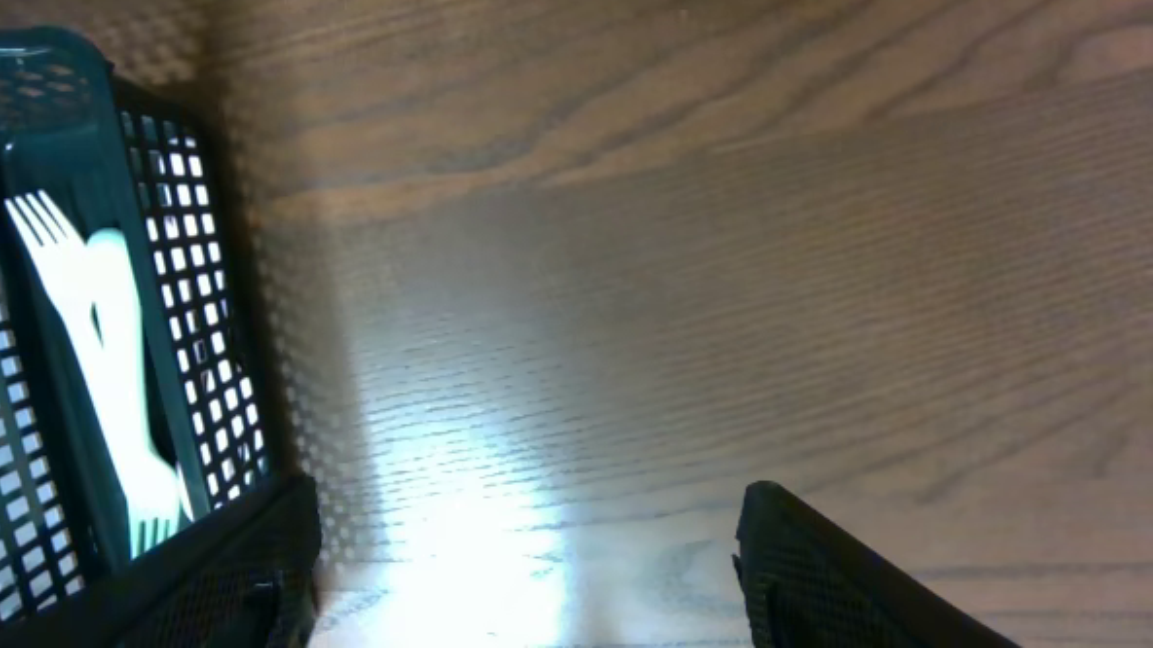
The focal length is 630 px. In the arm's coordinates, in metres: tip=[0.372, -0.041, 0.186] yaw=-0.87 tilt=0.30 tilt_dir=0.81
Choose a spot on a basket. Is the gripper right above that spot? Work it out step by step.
Basket: at (26, 119)
Spot straight below the gripper: (541, 316)
Gap right in the picture ≈ -0.218 m
Gap up in the picture ≈ 0.087 m
Picture right, in the arm's axes = (cos(yaw), sin(yaw)) = (cos(-0.87), sin(-0.87)) = (0.645, -0.764)
Picture up, in the arm's axes = (-sin(yaw), cos(yaw)) = (0.764, 0.645)
Move = gap right * picture right + gap up * picture up = -0.218 * (0.645, -0.764) + 0.087 * (0.764, 0.645) = (-0.074, 0.223) m
Goal = tip + move = (0.372, -0.041) + (-0.074, 0.223) = (0.298, 0.182) m
Length of the move = sqrt((-0.074)^2 + 0.223^2) = 0.235 m
Lined up (within 0.02 m)? 0.235 >= 0.02, so no
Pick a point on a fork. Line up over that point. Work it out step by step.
Fork: at (82, 269)
Spot straight below the gripper: (541, 316)
Gap right in the picture ≈ -0.211 m
Gap up in the picture ≈ 0.023 m
Picture right, in the arm's axes = (cos(yaw), sin(yaw)) = (cos(-0.87), sin(-0.87)) = (0.645, -0.764)
Picture up, in the arm's axes = (-sin(yaw), cos(yaw)) = (0.764, 0.645)
Move = gap right * picture right + gap up * picture up = -0.211 * (0.645, -0.764) + 0.023 * (0.764, 0.645) = (-0.119, 0.176) m
Goal = tip + move = (0.372, -0.041) + (-0.119, 0.176) = (0.253, 0.135) m
Length of the move = sqrt((-0.119)^2 + 0.176^2) = 0.212 m
Lined up already (within 0.02 m)? 0.212 >= 0.02, so no
